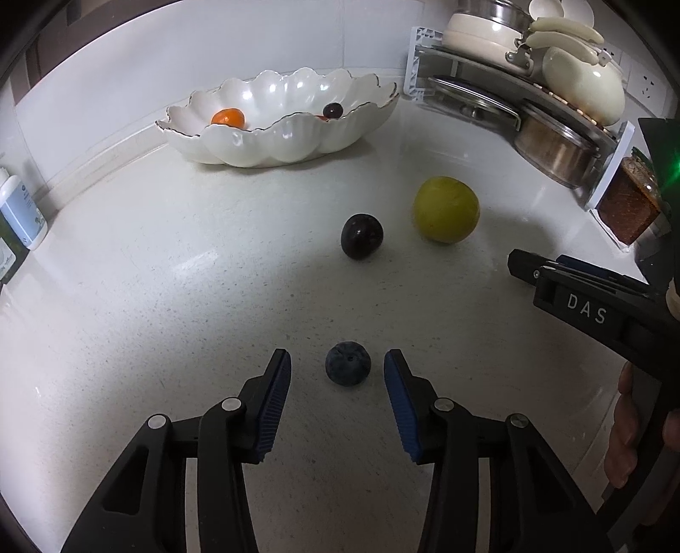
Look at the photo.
I'm trying to figure out which is smaller in real life, the dark plum or the green apple. Which is it?
(A) the dark plum
(B) the green apple
A

Does the small orange at [228, 117] appear to the left or to the right of the dark grape in the frame?
(A) left
(B) right
A

Someone wants to drag the dark grape to the green apple. Do they drag it right or left in the picture?
(A) left
(B) right
B

Seen from the wrist camera, is moving the blueberry toward the small orange at [228, 117] a move to the right or to the left?
(A) right
(B) left
B

Choose farther or closer: relative to the camera, which way must the small orange at [228, 117] move to reach the blueberry?
(A) farther
(B) closer
B

From the camera's view, compared with the dark plum, is the small orange at [228, 117] right or left?
(A) right
(B) left
B

